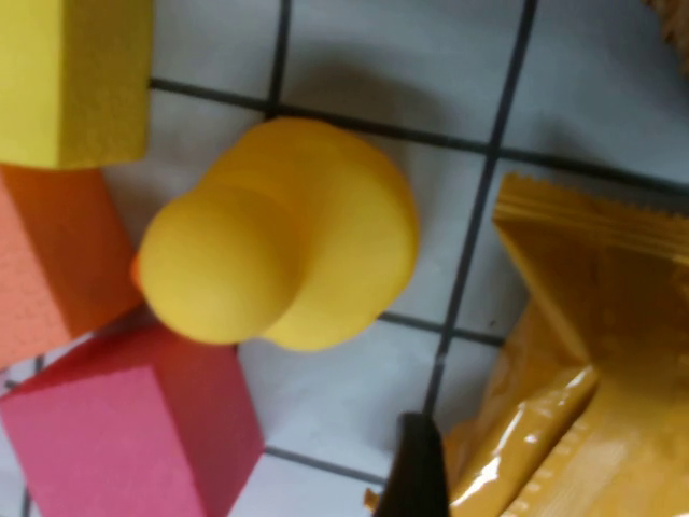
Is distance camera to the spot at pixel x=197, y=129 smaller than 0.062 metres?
no
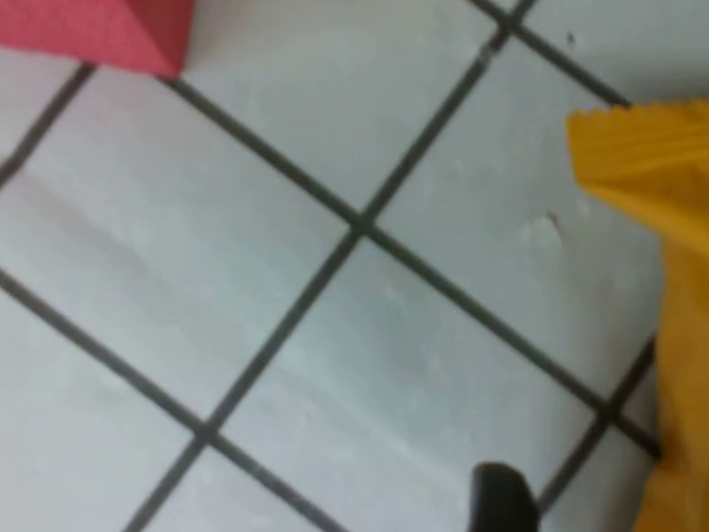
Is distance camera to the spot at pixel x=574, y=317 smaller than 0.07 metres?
no
